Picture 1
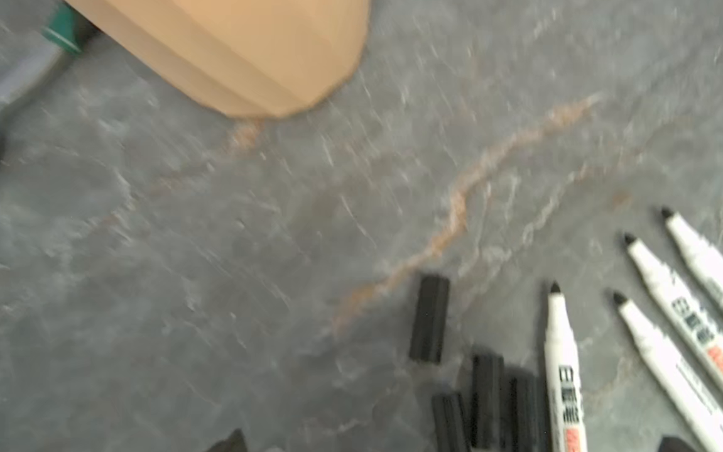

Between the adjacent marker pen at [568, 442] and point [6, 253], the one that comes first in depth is the adjacent marker pen at [568, 442].
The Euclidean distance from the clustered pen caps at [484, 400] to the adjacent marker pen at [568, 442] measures 37 mm.
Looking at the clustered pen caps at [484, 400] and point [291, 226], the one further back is point [291, 226].
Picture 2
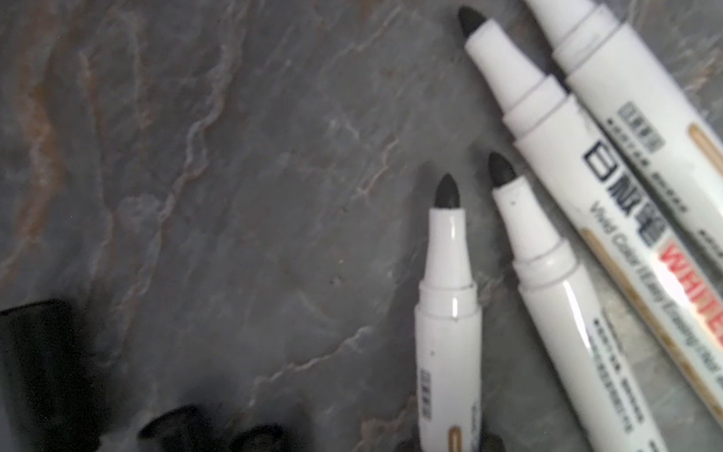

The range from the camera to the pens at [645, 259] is 70 mm.
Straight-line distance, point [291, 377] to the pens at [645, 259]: 80 mm.
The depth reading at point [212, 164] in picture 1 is 228 mm.
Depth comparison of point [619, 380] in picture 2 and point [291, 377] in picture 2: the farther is point [291, 377] in picture 2.
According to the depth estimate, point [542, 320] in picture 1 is 181 mm from the camera.
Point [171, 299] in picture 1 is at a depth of 211 mm.
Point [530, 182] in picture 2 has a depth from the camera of 83 mm.
